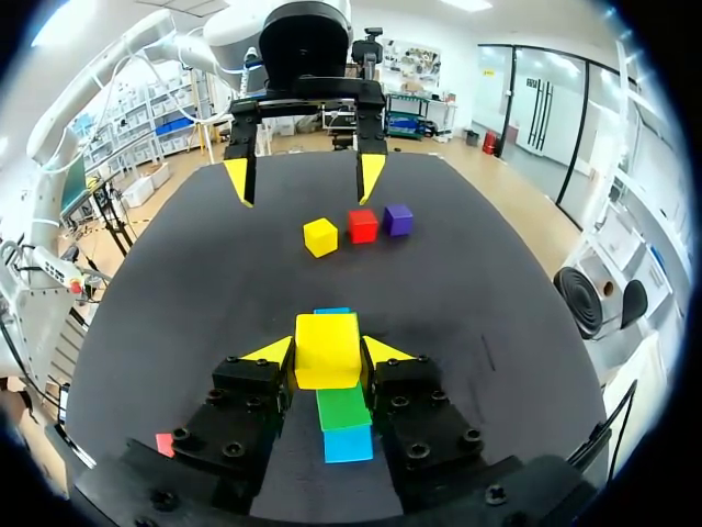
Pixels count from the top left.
How much more distant from the viewpoint is pixel (331, 127) than pixel (310, 282)? Answer: 119.4 inches.
How do pixel (431, 143) and pixel (257, 332) compare, which is closer to the camera? Answer: Pixel (257, 332).
Give me the range from the camera to pixel (206, 148). Answer: 132.0 inches.
How far off is pixel (361, 373) from whoever took this picture? Answer: 3.7 inches.
Compute the depth of pixel (416, 200) in camera coordinates. Answer: 14.7 inches.
